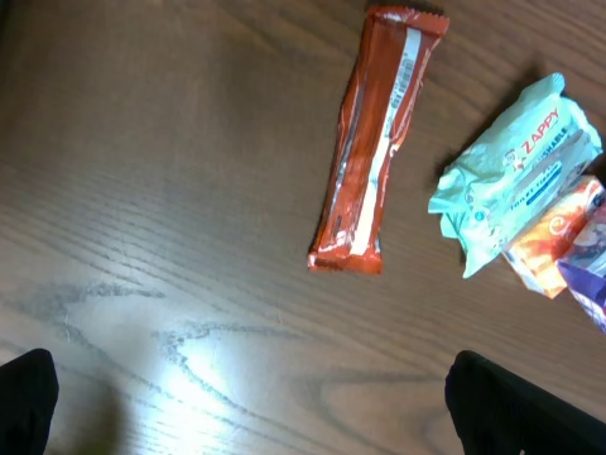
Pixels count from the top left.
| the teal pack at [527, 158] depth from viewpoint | 25.4 cm |
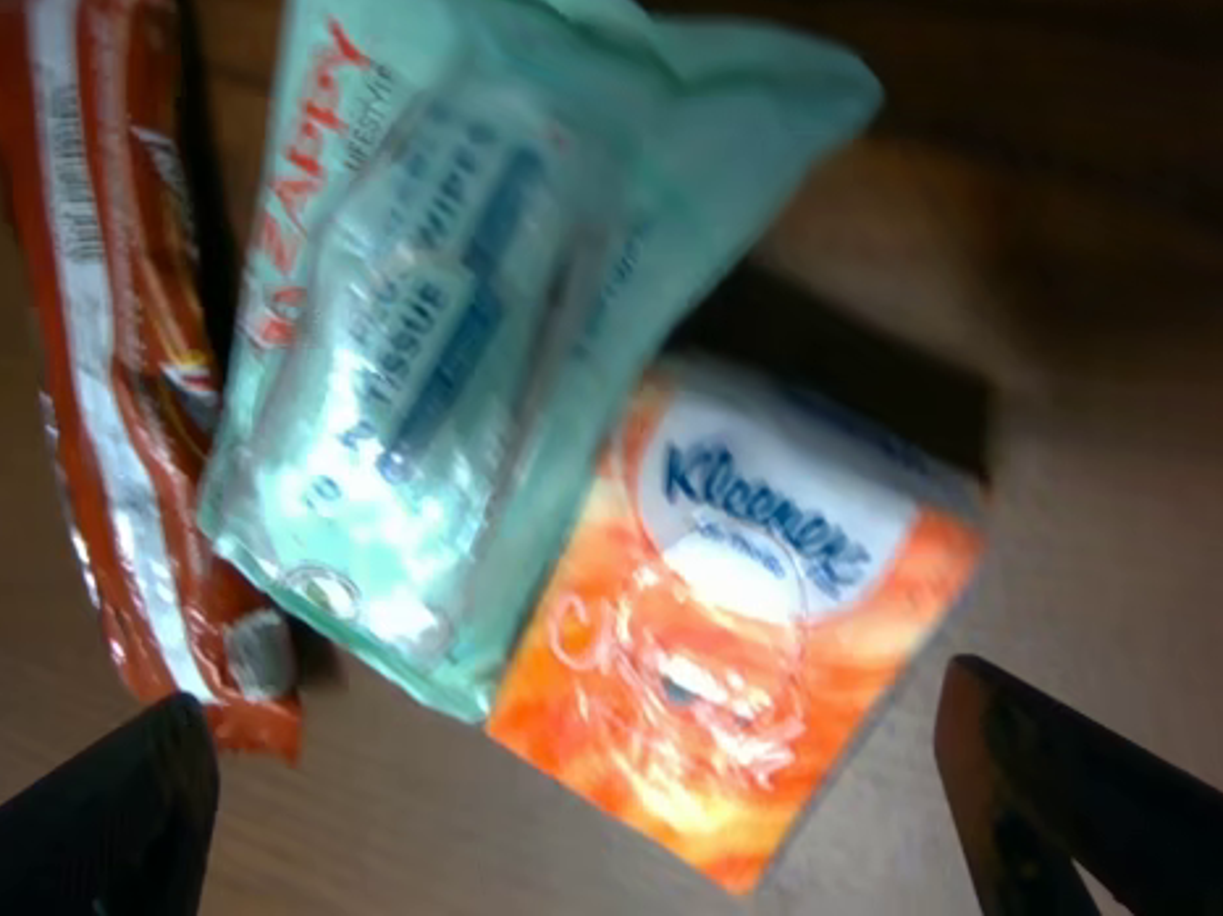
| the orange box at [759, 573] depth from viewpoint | 11.5 cm |
